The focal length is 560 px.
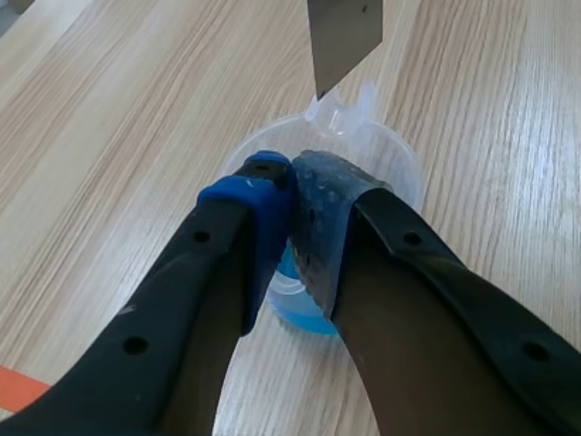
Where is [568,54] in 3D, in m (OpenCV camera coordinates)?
(0.195, -0.116, 0.403)

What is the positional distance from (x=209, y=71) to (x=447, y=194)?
21.9cm

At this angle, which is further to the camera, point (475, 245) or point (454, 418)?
point (475, 245)

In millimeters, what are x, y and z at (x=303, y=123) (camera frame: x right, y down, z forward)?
(6, -47, 279)

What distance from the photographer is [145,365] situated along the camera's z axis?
6.0 cm

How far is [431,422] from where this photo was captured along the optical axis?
77 millimetres

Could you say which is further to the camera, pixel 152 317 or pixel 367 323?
pixel 367 323

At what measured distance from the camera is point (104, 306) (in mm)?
329

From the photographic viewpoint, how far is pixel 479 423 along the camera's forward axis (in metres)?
0.065

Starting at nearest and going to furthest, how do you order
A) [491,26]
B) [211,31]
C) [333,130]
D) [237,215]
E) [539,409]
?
[539,409] < [237,215] < [333,130] < [491,26] < [211,31]

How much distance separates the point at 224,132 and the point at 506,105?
194 mm

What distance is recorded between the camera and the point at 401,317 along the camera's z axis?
84 mm

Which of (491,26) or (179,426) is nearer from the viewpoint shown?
(179,426)

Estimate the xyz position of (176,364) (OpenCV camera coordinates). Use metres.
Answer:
(-0.013, 0.016, 0.062)

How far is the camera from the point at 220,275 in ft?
0.254

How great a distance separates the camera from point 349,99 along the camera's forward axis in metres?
0.403

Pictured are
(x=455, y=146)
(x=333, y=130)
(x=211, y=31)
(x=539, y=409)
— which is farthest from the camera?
(x=211, y=31)

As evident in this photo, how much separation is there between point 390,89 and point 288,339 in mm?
202

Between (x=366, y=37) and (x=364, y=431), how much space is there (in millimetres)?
180

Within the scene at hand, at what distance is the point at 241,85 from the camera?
17.05 inches

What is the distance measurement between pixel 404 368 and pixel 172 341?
0.123 feet

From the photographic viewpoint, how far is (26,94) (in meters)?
0.467

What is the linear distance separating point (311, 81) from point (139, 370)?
0.386 meters
